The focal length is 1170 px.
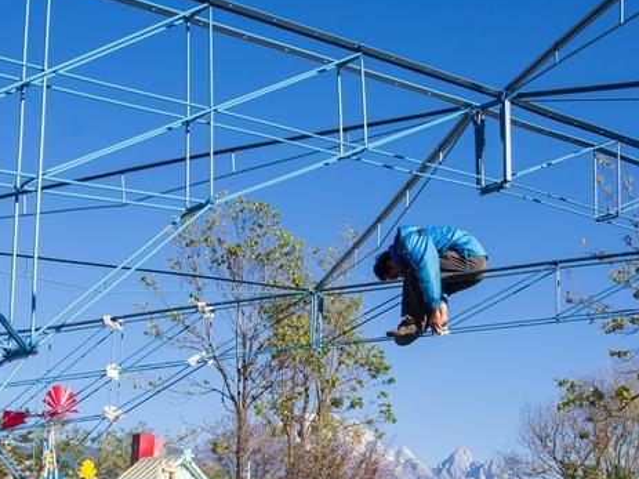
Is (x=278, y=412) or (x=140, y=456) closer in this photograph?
(x=140, y=456)

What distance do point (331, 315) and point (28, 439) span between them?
14.9 m

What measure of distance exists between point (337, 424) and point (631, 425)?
497 inches

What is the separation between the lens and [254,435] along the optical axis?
34.9m

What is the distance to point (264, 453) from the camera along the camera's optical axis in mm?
35751

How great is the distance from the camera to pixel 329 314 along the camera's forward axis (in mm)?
33110

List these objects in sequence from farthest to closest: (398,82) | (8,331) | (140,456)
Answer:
(140,456) → (398,82) → (8,331)

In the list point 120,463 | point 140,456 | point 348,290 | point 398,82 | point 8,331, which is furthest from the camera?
point 120,463

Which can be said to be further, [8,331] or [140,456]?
[140,456]

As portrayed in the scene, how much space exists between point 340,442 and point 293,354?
156 inches

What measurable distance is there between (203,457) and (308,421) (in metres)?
14.6

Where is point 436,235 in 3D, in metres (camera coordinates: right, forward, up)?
(1.08, 10.84, 0.04)

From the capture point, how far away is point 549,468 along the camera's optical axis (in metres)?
41.2

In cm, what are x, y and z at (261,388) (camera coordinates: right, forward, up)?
(-164, 3312, -422)

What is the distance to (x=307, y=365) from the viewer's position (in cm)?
3301

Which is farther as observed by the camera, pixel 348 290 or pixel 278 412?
pixel 278 412

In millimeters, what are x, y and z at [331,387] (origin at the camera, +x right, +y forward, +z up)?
(351, 33181, -4181)

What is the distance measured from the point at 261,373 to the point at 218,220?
4514 mm

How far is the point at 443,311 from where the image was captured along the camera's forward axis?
1042 centimetres

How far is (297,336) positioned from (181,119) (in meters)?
20.3

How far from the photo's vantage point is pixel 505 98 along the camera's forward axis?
1348 centimetres

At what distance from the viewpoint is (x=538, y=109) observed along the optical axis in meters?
14.0

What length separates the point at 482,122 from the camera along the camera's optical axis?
13.8 meters
